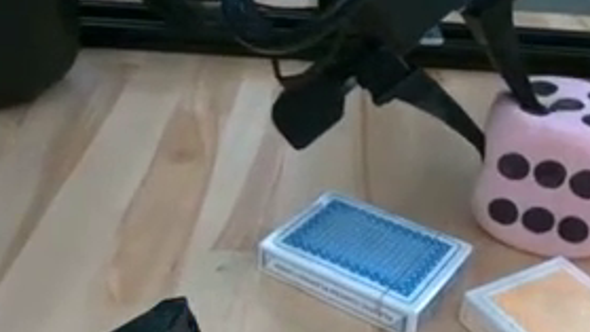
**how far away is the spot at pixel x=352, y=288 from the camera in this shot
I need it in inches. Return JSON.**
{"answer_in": 12.8}

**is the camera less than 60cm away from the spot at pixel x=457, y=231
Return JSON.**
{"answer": true}

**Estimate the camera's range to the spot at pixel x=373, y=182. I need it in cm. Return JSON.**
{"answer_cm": 44.1}

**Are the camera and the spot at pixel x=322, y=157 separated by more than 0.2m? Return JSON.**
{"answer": true}

